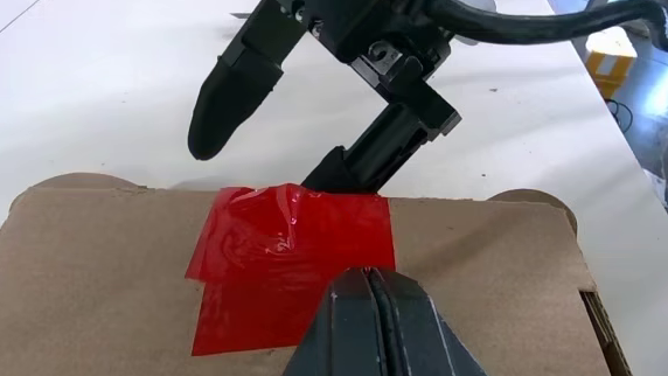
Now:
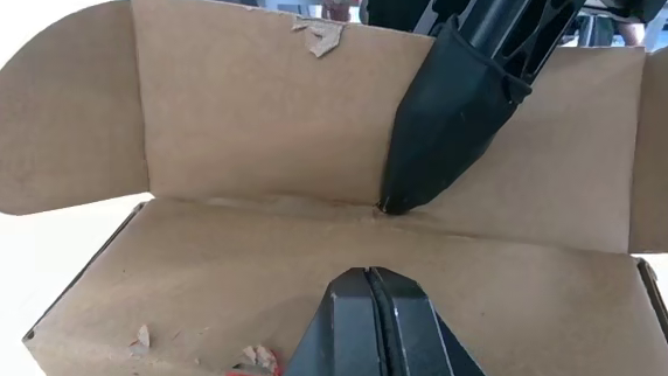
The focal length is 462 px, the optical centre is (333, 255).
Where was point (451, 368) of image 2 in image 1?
on the gripper
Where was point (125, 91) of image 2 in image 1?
out of view
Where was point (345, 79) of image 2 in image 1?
out of view
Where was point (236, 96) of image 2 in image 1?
out of view
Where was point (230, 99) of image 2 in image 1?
out of view
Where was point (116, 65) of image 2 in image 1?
out of view
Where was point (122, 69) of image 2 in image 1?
out of view
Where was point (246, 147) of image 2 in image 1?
out of view
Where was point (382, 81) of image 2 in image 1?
out of view
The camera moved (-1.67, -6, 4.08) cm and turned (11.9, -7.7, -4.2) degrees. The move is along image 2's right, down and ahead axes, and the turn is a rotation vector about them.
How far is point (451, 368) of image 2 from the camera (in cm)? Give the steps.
Same point in image 1: it moves with the camera, so can't triangulate
Estimated depth: about 6.3 cm
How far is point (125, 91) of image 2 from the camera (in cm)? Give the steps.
Same point in image 1: out of view, so can't triangulate
Estimated depth: about 12.5 cm
